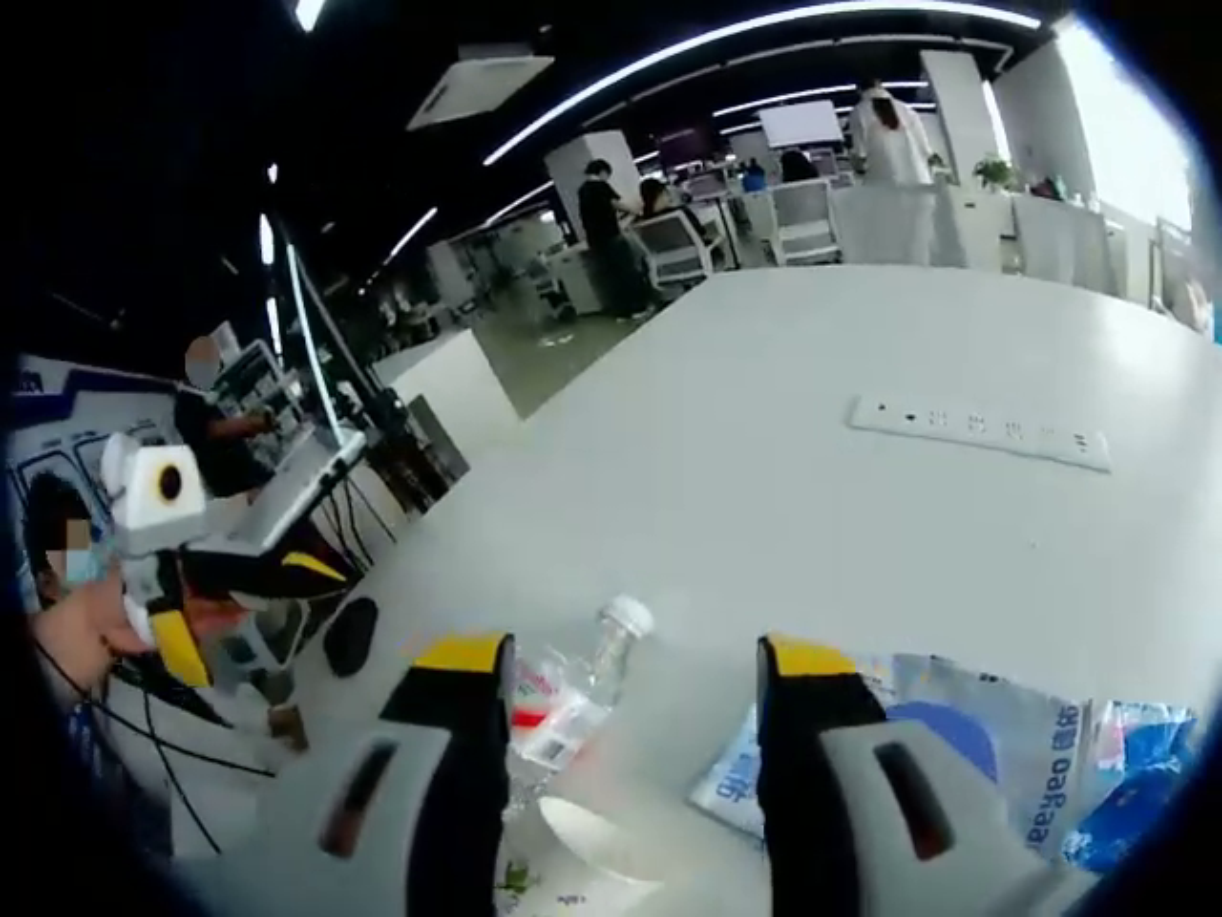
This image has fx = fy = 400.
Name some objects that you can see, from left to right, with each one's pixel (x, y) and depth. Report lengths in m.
- black computer mouse: [348, 640]; 0.318 m
- clear plastic bottle: [590, 688]; 0.195 m
- white office chair: [674, 253]; 2.459 m
- white office chair: [802, 232]; 1.815 m
- white office chair: [873, 222]; 0.910 m

